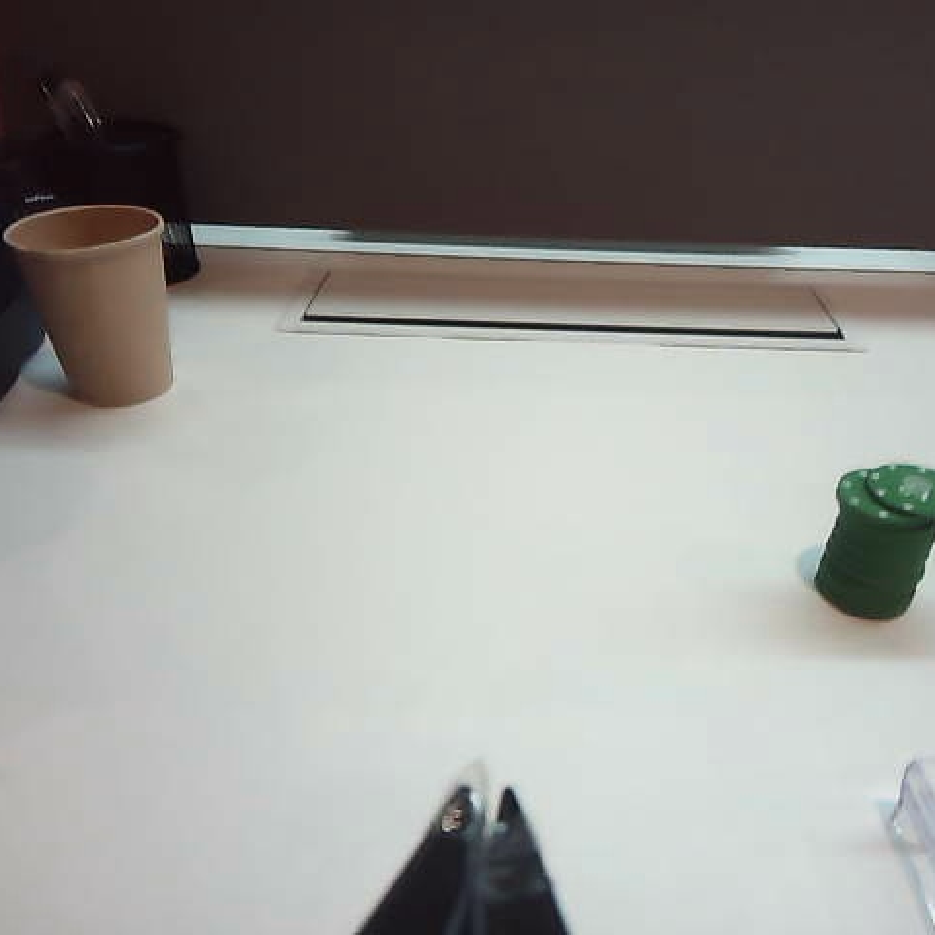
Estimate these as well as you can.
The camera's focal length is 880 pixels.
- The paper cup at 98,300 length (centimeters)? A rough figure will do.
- Around 11 cm.
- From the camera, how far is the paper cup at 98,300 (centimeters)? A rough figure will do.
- Around 46 cm.
